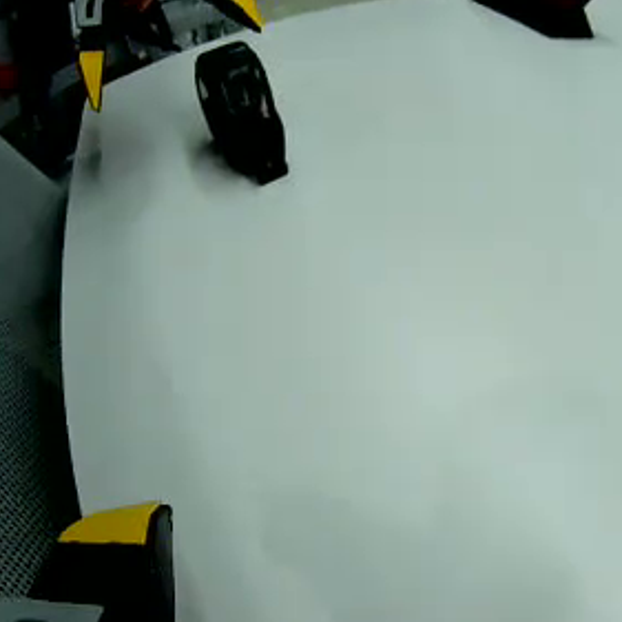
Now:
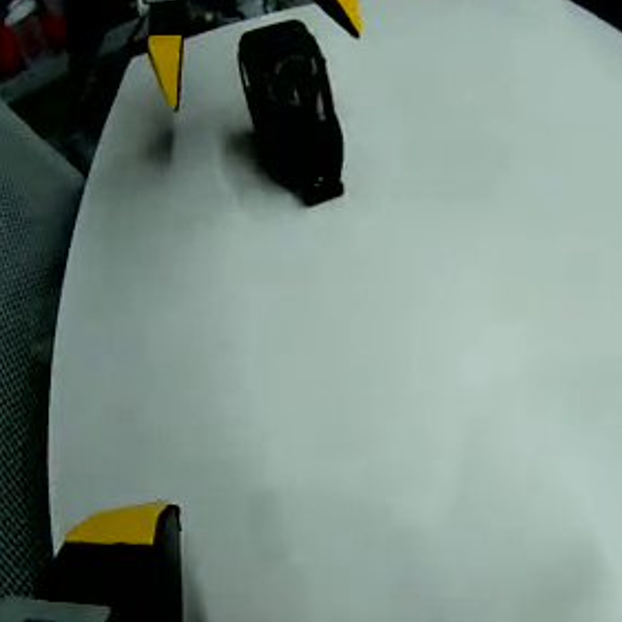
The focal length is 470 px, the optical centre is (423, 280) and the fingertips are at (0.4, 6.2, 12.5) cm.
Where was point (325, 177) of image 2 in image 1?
[273, 161]
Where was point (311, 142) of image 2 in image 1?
[261, 136]
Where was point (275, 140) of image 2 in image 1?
[231, 136]
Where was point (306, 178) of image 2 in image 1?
[259, 165]
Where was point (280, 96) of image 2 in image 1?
[234, 99]
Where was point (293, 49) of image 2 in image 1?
[239, 63]
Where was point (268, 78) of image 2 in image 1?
[224, 86]
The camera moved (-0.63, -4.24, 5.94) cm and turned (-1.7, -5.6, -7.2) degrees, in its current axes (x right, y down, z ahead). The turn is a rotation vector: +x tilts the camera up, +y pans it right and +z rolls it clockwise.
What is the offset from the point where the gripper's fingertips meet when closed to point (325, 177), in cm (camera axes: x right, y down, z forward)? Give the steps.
In image 1: (273, 161)
Lens distortion: too large to triangulate
Depth by eye ≈ 25.1 cm
Right of the camera ≈ -5.4 cm
Down from the camera ≈ -5.7 cm
Offset = (right, down, depth) − fingertips = (-5.4, -5.7, 25.1) − (0.4, 6.2, 12.5) = (-5.8, -11.9, 12.6) cm
Between the fingers? no
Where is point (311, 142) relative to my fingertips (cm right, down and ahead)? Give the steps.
In image 1: (261, 136)
Lens distortion: too large to triangulate
Depth by eye ≈ 24.3 cm
Right of the camera ≈ -6.1 cm
Down from the camera ≈ -7.5 cm
Offset = (right, down, depth) − fingertips = (-6.1, -7.5, 24.3) − (0.4, 6.2, 12.5) = (-6.5, -13.7, 11.8) cm
Between the fingers? no
